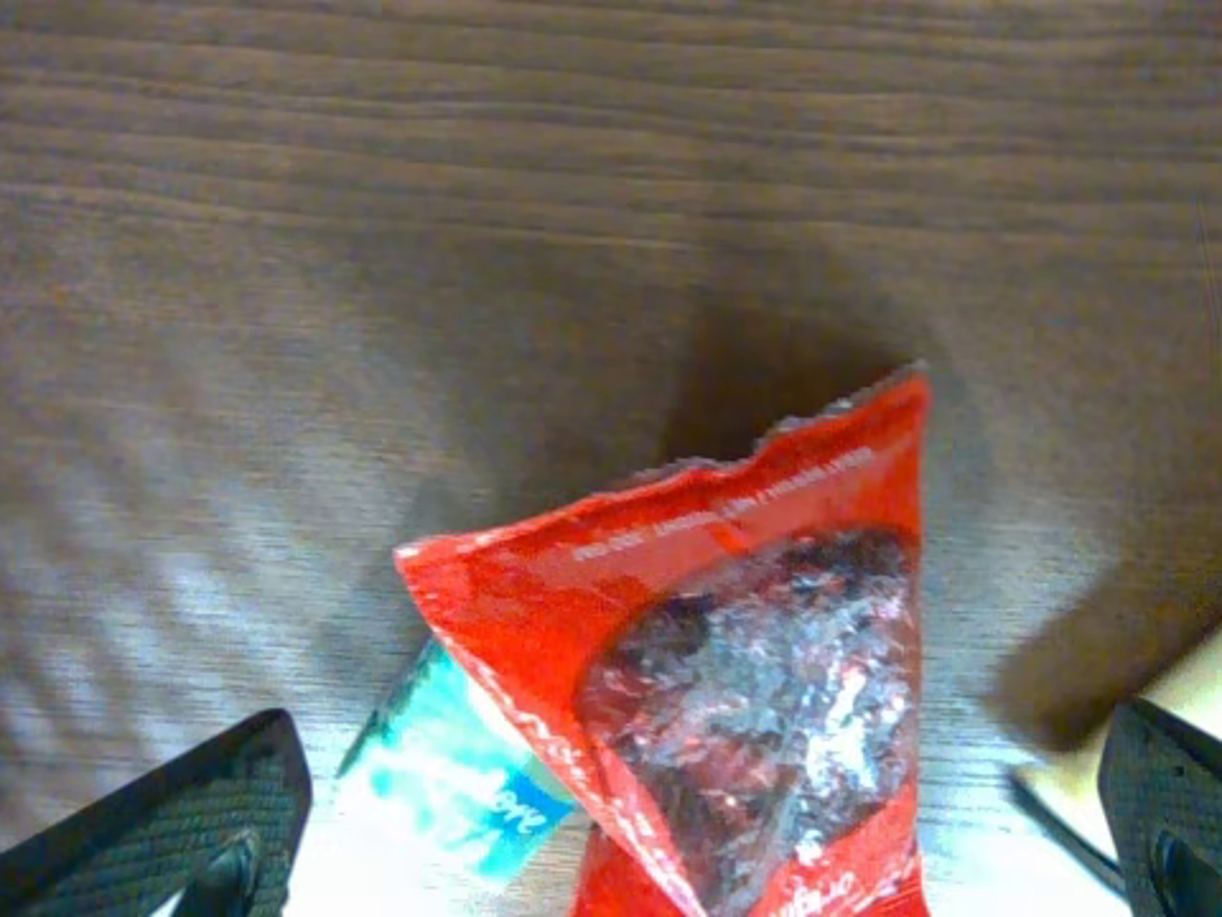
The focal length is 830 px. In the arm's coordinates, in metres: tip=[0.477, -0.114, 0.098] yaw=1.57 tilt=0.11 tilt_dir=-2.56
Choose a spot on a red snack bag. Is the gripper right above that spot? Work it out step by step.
Red snack bag: pixel (675, 622)
Where the gripper would land: (727, 511)
Offset right in the picture ≈ -0.008 m
Offset up in the picture ≈ -0.018 m
Picture right, in the arm's axes = (cos(yaw), sin(yaw)) = (cos(1.57), sin(1.57)) = (0.001, 1.000)
Picture up, in the arm's axes = (-sin(yaw), cos(yaw)) = (-1.000, 0.001)
Move = offset right × picture right + offset up × picture up = -0.008 × (0.001, 1.000) + (-0.018) × (-1.000, 0.001) = (0.018, -0.008) m
Goal = tip + move = (0.477, -0.114) + (0.018, -0.008) = (0.495, -0.122) m
Distance to move = √(0.018² + (-0.008)²) = 0.01970 m
Lined up (within 0.02 m)? 0.01970 < 0.02, so yes
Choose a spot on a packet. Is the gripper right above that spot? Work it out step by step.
Packet: pixel (449, 785)
Where the gripper would land: (727, 511)
Offset right in the picture ≈ -0.067 m
Offset up in the picture ≈ -0.081 m
Picture right, in the arm's axes = (cos(yaw), sin(yaw)) = (cos(1.57), sin(1.57)) = (0.001, 1.000)
Picture up, in the arm's axes = (-sin(yaw), cos(yaw)) = (-1.000, 0.001)
Move = offset right × picture right + offset up × picture up = -0.067 × (0.001, 1.000) + (-0.081) × (-1.000, 0.001) = (0.081, -0.067) m
Goal = tip + move = (0.477, -0.114) + (0.081, -0.067) = (0.558, -0.181) m
Distance to move = √(0.081² + (-0.067)²) = 0.105 m
Lined up (within 0.02 m)? 0.105 ≥ 0.02, so no
